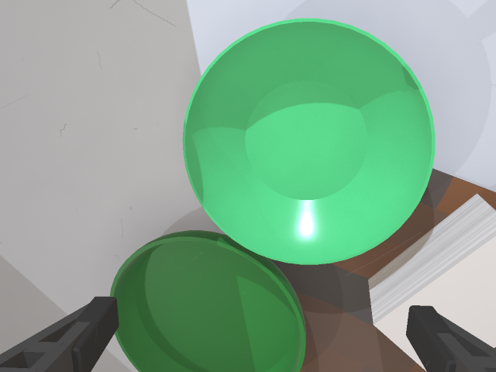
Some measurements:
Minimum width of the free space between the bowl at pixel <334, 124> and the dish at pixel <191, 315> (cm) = 1.0
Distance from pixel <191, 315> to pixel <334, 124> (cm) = 16.3
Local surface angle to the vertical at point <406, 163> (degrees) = 44
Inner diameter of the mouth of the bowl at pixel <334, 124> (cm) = 11.8
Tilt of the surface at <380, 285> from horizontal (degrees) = 90
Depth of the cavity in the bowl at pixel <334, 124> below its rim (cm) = 2.6
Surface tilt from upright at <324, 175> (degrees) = 90
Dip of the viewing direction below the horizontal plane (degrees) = 67
